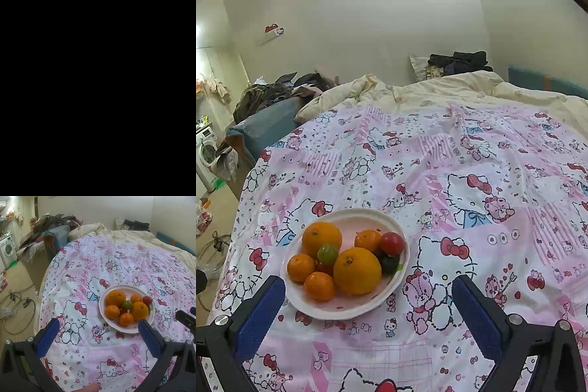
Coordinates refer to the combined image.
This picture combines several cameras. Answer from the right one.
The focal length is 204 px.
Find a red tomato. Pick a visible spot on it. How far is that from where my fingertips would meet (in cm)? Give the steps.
Where the fingertips would meet: pixel (369, 275), depth ≈ 12.9 cm
Red tomato: pixel (392, 243), depth ≈ 26.7 cm
Ahead = object depth − fingertip depth = 26.7 − 12.9 = 13.8 cm
Right of the fingertips ≈ 3.1 cm
Down from the fingertips ≈ -0.5 cm
Distance = √(ahead² + right² + down²) = √(13.8² + 3.1² + (-0.5)²) = 14.2 cm
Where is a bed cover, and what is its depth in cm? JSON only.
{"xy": [492, 158], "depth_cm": 37.5}
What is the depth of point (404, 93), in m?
0.875
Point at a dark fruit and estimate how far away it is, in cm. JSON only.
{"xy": [388, 263], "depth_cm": 26.5}
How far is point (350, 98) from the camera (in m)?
0.839
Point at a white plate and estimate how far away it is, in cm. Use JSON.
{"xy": [343, 311], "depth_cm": 23.1}
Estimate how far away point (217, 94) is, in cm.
189.9
